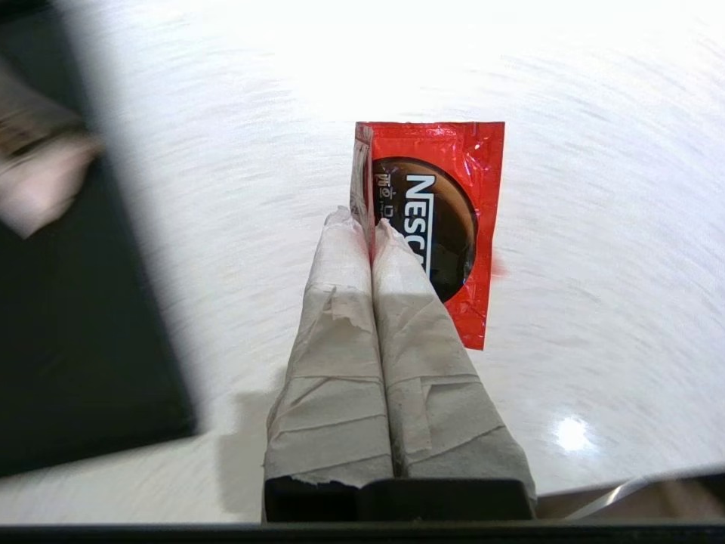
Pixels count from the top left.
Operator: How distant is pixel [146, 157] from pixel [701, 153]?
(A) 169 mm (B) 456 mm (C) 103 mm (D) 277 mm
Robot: (D)
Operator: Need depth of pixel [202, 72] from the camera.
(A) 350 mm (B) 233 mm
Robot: (B)
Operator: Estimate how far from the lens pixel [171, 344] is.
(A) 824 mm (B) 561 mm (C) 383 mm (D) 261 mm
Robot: (D)
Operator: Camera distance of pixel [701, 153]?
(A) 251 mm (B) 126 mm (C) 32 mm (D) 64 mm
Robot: (A)
